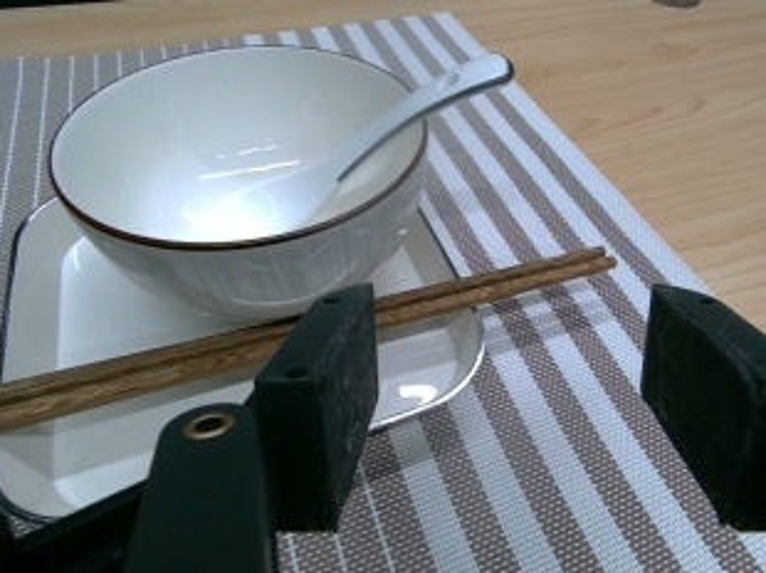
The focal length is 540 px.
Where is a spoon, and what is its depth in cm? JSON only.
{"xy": [305, 191], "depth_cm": 20.0}
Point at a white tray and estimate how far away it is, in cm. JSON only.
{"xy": [82, 317], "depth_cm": 20.3}
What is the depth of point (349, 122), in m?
0.211
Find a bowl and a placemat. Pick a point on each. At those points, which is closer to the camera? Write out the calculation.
Bowl: at (226, 117), depth ≈ 20.9 cm
Placemat: at (527, 492), depth ≈ 17.3 cm
Comparison: 17.3 < 20.9
Closer: placemat
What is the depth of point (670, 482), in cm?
17.8
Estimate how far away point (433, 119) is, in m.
0.309
